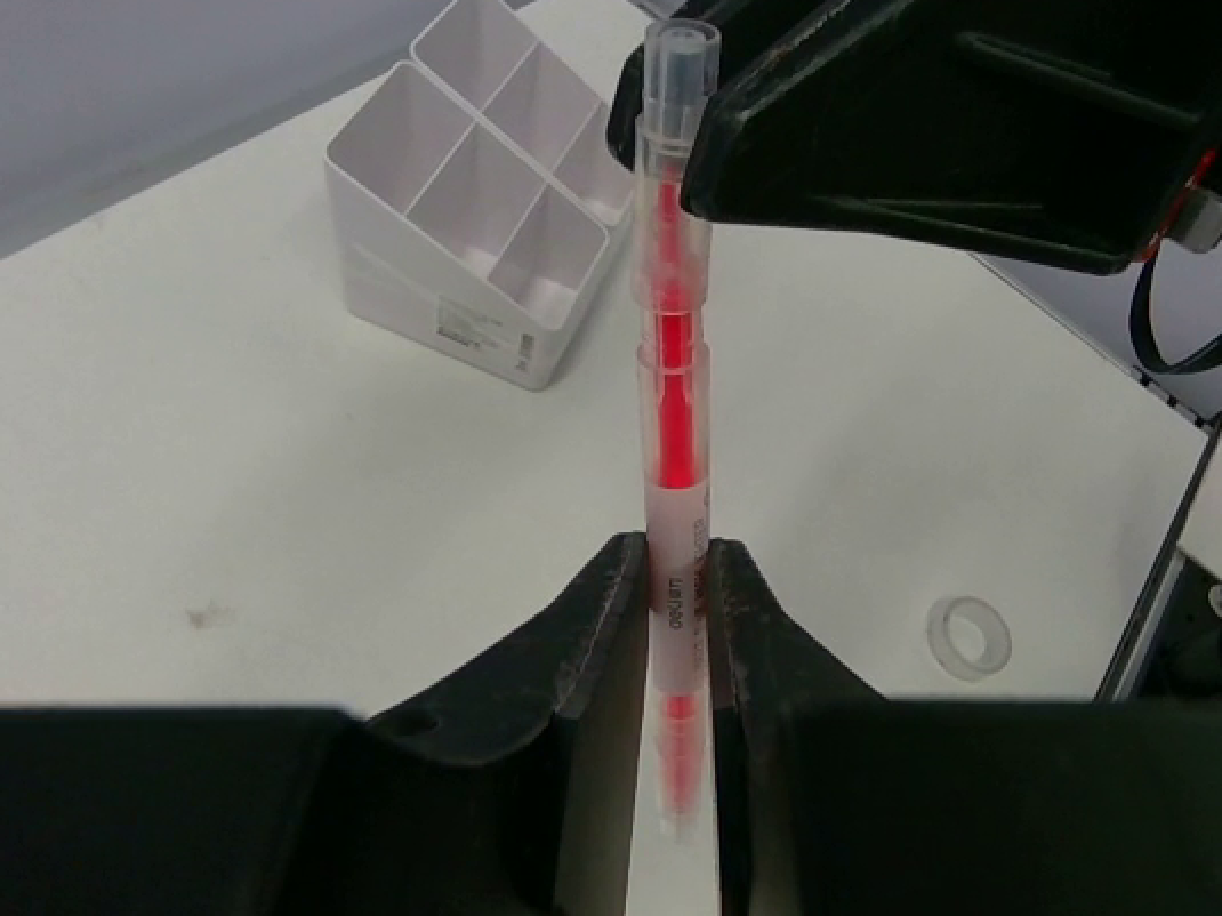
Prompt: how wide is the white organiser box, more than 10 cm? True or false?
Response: true

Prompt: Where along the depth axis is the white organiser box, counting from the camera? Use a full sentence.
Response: From the lens, the white organiser box is about 58.3 cm away.

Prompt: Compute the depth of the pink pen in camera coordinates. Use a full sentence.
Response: The pink pen sits 10.7 cm from the camera.

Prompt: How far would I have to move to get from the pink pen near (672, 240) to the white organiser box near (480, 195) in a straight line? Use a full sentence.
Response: The actual distance between the pink pen near (672, 240) and the white organiser box near (480, 195) is close to 51.8 cm.

